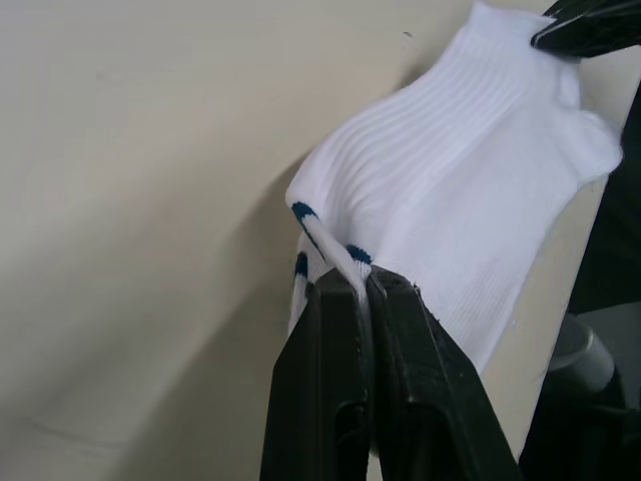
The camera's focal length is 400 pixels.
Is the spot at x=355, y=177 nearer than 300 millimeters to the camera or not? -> Yes
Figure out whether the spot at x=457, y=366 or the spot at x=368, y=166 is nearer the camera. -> The spot at x=457, y=366
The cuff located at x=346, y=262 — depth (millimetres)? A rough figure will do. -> 87 millimeters
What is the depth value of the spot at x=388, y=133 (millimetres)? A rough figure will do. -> 131 millimeters
